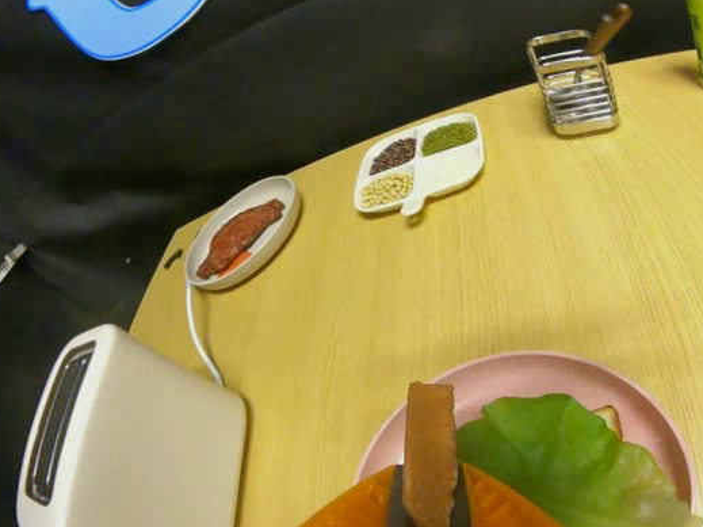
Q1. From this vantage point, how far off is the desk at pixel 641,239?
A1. approximately 281 millimetres

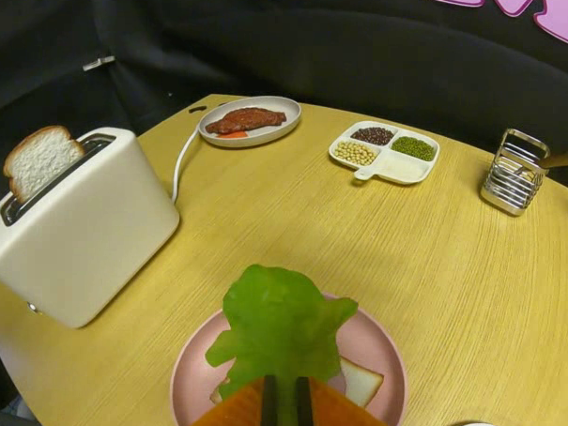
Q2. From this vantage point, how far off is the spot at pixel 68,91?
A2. approximately 693 millimetres

